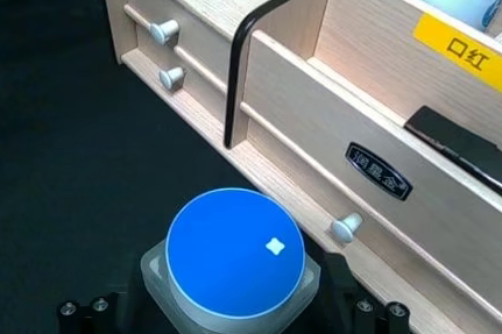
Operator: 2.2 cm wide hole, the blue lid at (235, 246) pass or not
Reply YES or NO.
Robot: NO
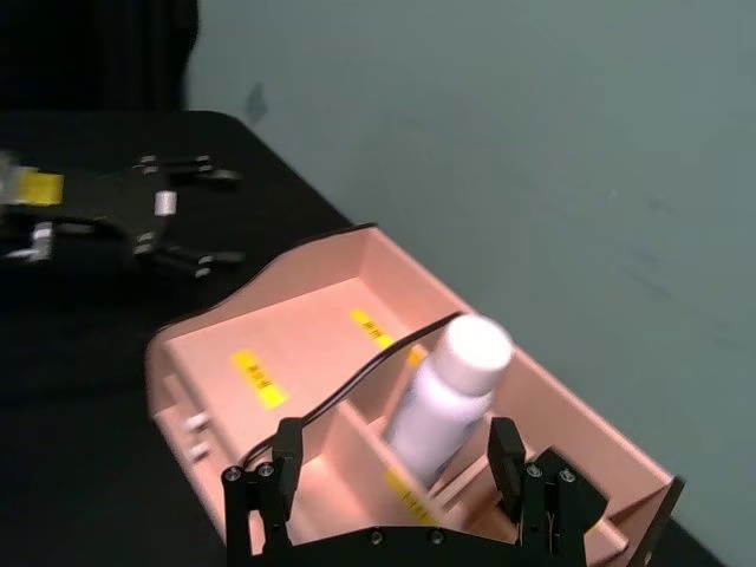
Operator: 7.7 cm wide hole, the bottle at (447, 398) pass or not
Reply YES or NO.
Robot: YES
